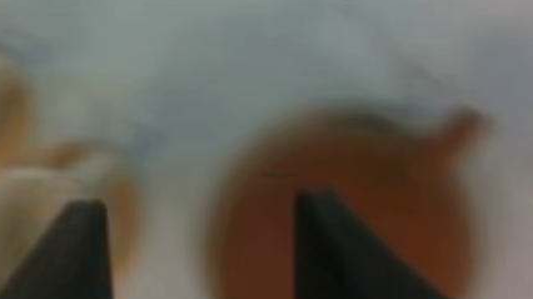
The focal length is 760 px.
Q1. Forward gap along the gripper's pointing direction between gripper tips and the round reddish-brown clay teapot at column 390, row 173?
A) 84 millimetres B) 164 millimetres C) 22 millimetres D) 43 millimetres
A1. B)

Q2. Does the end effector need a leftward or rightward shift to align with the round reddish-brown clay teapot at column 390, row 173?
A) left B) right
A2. B)

